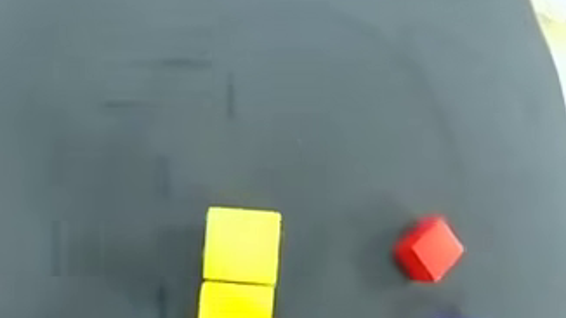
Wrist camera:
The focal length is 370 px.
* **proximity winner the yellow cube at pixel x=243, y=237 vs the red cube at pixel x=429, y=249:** the yellow cube
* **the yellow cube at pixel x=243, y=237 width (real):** 3 cm
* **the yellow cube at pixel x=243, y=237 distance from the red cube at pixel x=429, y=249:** 13 cm
